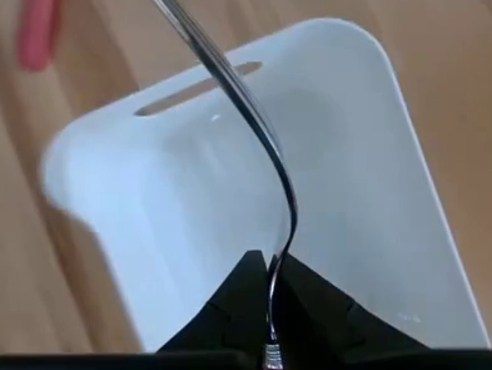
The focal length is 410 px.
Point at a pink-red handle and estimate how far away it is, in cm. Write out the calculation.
Position in the image: (35, 29)
Edge pixels: (21, 17), (54, 21)
Apparent span = √((54 − 21)² + (21 − 17)²) = 33 px
Real span ≈ 1.9 cm
Depth = focal length × real span / apparent span = 410 × 1.9 / 33 = 23.6 cm
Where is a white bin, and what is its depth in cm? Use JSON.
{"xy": [160, 177], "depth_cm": 22.8}
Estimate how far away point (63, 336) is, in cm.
25.3
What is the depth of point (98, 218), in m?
0.184
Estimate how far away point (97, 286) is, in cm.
24.6
